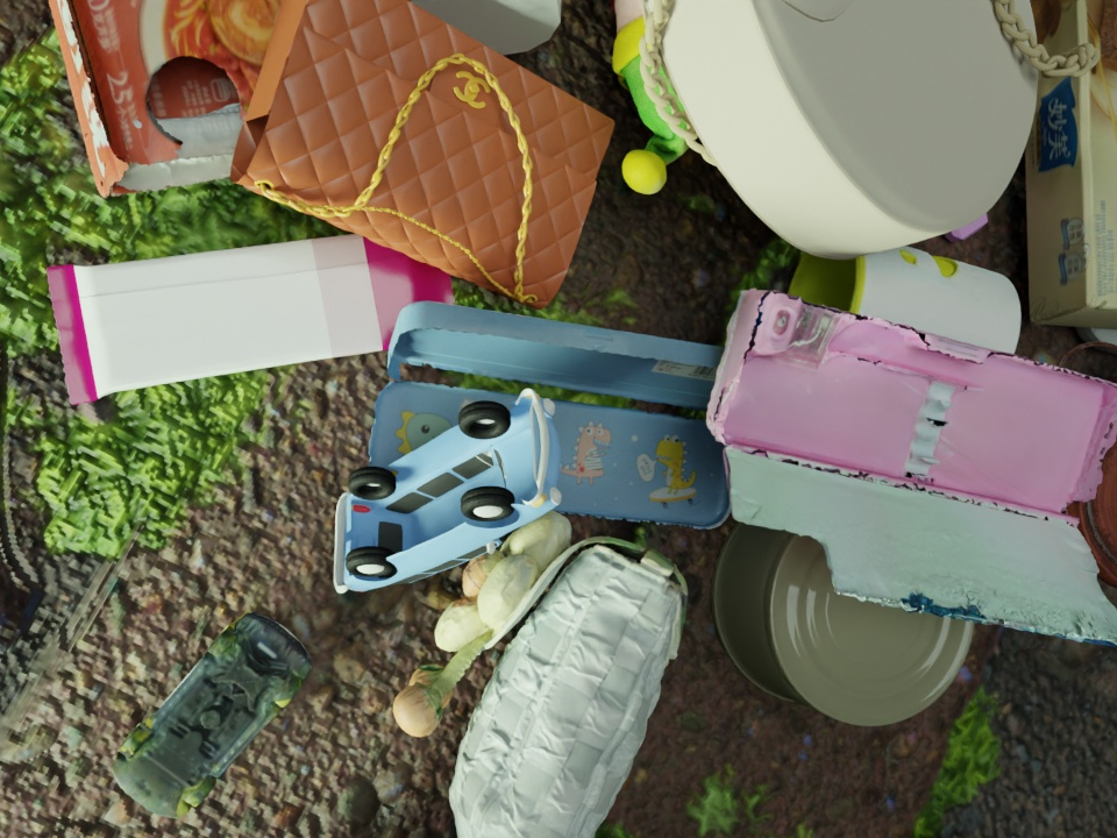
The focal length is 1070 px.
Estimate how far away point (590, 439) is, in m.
0.553
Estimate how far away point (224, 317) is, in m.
0.541
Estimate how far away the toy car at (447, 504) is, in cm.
51.3
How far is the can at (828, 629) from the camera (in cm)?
60.0
